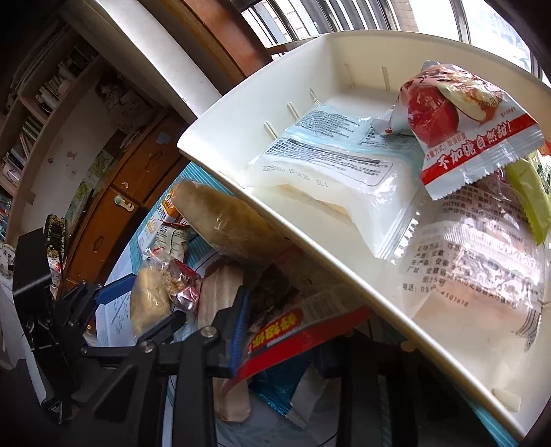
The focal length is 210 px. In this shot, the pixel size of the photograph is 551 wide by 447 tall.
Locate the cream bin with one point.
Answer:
(262, 186)

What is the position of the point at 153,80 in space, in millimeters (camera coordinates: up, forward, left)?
(415, 370, 324)

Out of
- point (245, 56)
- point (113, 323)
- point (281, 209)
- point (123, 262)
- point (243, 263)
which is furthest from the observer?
point (245, 56)

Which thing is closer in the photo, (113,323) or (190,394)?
(190,394)

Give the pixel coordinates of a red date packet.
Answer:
[465, 131]

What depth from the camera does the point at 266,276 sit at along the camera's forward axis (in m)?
0.136

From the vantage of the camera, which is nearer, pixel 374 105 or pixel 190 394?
pixel 190 394

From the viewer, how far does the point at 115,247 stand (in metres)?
0.697

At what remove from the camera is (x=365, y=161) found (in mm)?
120

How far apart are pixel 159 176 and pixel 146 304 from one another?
2.222ft

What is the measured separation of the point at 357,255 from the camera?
0.130m

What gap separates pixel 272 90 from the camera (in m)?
0.184

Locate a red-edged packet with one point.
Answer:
(276, 334)

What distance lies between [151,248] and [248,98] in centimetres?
22.7

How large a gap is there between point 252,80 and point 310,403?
273mm

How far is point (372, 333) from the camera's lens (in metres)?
0.108

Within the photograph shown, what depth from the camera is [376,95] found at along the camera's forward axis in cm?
19.7

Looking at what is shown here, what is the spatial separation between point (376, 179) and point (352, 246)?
1.94 inches

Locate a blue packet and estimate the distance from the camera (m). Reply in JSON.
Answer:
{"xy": [276, 389], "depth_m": 0.106}

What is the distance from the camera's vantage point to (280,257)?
0.141 m

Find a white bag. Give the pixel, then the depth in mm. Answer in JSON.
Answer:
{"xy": [327, 172], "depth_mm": 118}

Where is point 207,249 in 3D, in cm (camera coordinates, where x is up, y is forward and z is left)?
(-1.3, 21.2, 7.2)
